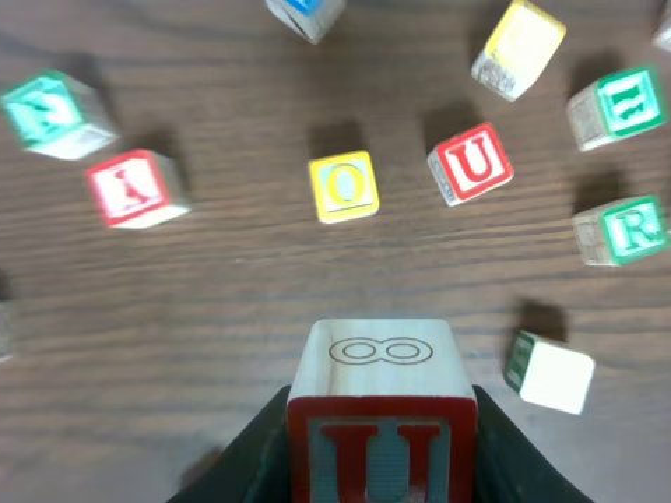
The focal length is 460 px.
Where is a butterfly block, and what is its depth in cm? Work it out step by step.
Position in the image: (617, 109)
Edge pixels: (607, 77), (625, 137)
Size in the image = sqrt((625 - 607)**2 + (137 - 77)**2) = 63 px
Actual size ~ 3.1 cm
Depth = focal length * actual size / size in the image = 460 * 3.1 / 63 = 22.6 cm
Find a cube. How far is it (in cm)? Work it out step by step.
Position in the image: (527, 37)
Edge pixels: (491, 34), (545, 67)
Size in the image = sqrt((545 - 491)**2 + (67 - 34)**2) = 63 px
Actual size ~ 3.1 cm
Depth = focal length * actual size / size in the image = 460 * 3.1 / 63 = 22.6 cm
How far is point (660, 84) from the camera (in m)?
0.252
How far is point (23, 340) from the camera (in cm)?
24.5
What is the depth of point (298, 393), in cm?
7.2
